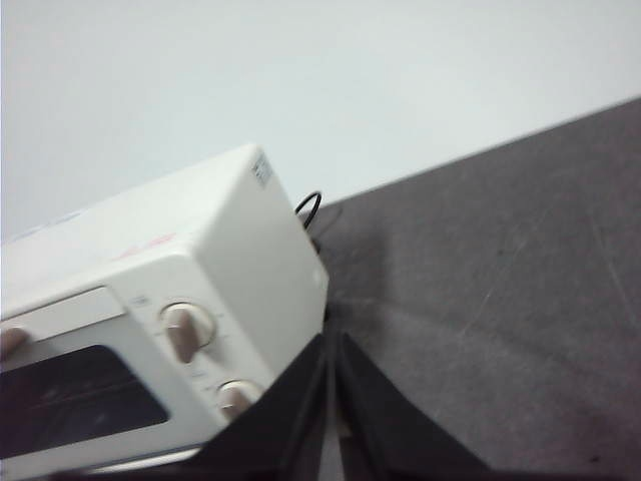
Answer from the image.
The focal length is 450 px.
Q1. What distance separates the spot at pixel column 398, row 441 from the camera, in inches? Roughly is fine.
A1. 3 inches.

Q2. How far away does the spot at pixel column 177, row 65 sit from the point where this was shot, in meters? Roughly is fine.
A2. 0.68 meters.

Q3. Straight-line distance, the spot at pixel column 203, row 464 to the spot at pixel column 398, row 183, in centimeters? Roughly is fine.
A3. 70 centimeters.

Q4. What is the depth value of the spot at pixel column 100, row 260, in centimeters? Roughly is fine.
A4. 31 centimeters.

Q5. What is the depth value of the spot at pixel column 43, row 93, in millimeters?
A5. 708 millimeters.

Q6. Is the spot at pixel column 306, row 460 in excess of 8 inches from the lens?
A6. No.

